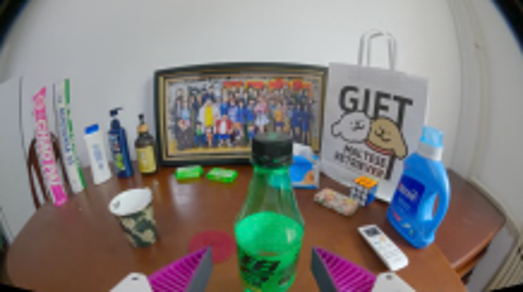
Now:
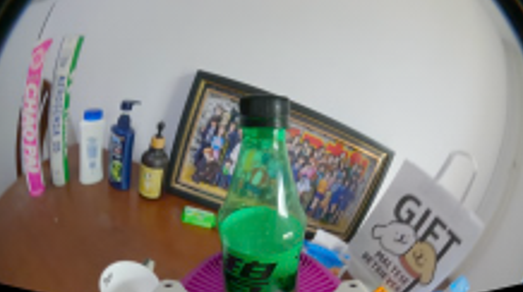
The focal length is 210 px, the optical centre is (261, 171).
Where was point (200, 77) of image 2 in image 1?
[158, 75]
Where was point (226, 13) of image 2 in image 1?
[161, 26]
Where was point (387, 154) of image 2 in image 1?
[324, 71]
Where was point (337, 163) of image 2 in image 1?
[283, 94]
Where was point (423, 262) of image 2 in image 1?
[388, 136]
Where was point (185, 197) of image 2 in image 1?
[177, 164]
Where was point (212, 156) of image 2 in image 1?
[185, 125]
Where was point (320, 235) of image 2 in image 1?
hidden
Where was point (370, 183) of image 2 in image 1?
[320, 99]
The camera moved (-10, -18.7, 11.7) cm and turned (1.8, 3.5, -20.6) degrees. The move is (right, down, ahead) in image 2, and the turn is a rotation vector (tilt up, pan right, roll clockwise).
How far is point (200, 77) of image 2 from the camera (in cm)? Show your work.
In image 1: (158, 75)
Lens distortion: too large to triangulate
Estimated depth: about 48.1 cm
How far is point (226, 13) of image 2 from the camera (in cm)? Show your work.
In image 1: (161, 26)
Lens distortion: too large to triangulate
Estimated depth: about 46.4 cm
